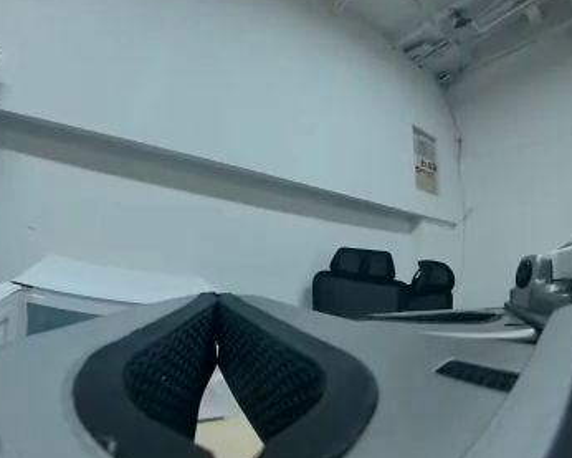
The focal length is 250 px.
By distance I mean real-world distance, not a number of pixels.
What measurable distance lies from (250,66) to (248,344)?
1.450 metres

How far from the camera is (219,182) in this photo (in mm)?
1243

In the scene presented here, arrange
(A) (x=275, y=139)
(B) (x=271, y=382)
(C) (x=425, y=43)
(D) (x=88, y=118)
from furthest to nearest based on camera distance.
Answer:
(C) (x=425, y=43)
(A) (x=275, y=139)
(D) (x=88, y=118)
(B) (x=271, y=382)

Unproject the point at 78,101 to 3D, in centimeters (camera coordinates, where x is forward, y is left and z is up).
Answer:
(72.5, 87.2, 52.5)

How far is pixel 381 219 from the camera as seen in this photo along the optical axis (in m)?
1.952

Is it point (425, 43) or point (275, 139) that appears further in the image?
point (425, 43)

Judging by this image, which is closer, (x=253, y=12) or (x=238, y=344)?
(x=238, y=344)

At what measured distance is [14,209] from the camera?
69.7 centimetres

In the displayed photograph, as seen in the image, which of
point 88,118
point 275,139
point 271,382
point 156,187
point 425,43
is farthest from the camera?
point 425,43

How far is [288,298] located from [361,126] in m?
1.227

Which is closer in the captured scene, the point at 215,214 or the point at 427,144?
the point at 215,214

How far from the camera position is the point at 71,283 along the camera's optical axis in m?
0.350

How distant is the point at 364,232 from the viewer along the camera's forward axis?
1.843 meters

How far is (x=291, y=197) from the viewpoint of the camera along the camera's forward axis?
4.899 feet

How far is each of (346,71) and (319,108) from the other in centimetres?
47.7

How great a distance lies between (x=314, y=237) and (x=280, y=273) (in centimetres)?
31.7

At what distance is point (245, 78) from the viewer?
1.176 meters

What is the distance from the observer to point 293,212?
1502mm

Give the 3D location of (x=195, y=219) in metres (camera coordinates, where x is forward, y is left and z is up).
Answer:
(1.186, 0.441, 0.040)

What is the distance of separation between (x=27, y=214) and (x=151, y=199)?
0.604m

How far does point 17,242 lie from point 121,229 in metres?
0.509

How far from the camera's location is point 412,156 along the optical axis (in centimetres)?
205.2

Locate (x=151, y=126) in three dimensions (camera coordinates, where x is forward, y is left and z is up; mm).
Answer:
(921, 584, 445)
